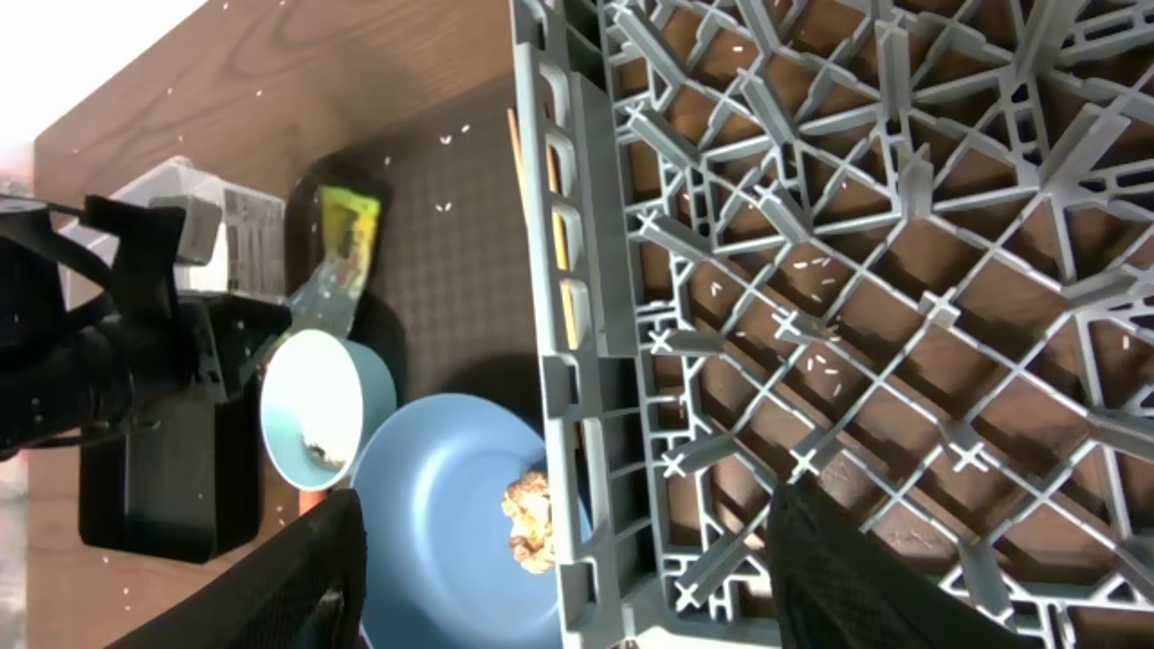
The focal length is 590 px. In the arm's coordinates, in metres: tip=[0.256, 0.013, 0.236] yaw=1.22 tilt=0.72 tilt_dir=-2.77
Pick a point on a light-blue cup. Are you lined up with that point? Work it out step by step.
Light-blue cup: pixel (330, 390)
Spot straight below the gripper: (804, 427)
Offset right in the image ≈ -0.355 m
Offset up in the image ≈ 0.011 m
Image right, in the arm's axes = (cos(yaw), sin(yaw)) = (cos(1.22), sin(1.22)) = (0.344, 0.939)
Image up, in the arm's axes = (-sin(yaw), cos(yaw)) = (-0.939, 0.344)
Move = offset right * image right + offset up * image up = -0.355 * (0.344, 0.939) + 0.011 * (-0.939, 0.344) = (-0.132, -0.330) m
Target = tip + move = (0.256, 0.013) + (-0.132, -0.330) = (0.124, -0.317) m
Distance to move = sqrt((-0.132)^2 + (-0.330)^2) = 0.355 m
Lined up (within 0.02 m)? 0.355 >= 0.02, so no
